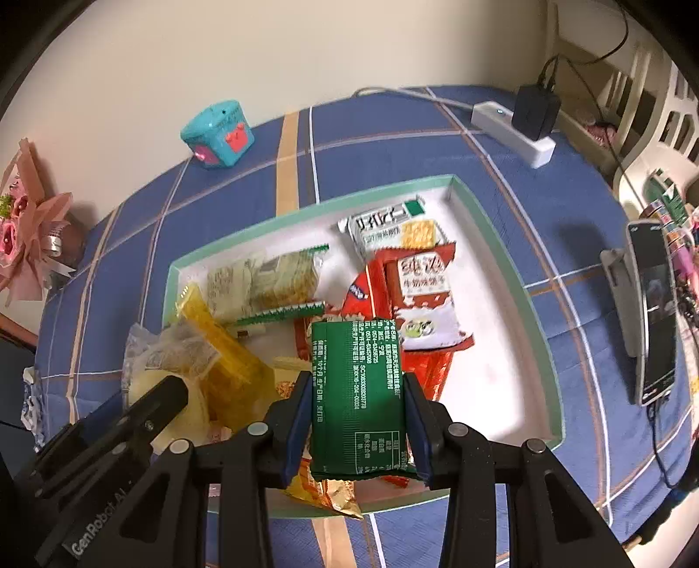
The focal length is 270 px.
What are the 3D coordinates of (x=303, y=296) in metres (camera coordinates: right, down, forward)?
(-0.035, -0.008, 0.187)

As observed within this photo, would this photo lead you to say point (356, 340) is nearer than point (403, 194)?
Yes

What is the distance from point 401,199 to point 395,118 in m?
0.180

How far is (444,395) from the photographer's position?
0.173 meters

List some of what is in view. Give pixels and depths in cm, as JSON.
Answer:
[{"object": "green packet", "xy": [356, 393], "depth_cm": 10.8}]

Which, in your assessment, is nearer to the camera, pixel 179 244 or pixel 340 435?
pixel 340 435

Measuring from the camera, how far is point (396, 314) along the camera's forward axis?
15.8 centimetres

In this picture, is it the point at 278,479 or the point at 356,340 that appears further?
the point at 356,340

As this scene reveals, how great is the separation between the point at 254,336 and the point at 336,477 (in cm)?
14.8

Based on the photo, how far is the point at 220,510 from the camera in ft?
0.144

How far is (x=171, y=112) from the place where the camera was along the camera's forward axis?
28.5cm

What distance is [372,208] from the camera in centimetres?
22.8

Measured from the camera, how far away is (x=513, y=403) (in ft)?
0.527

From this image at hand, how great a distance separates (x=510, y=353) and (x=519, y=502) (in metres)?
0.142

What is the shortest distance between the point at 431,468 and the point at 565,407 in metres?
0.167

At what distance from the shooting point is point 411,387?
10.4cm

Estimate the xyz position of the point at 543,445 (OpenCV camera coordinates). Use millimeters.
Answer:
(61, 44, 62)

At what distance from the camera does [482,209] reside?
18.9 centimetres
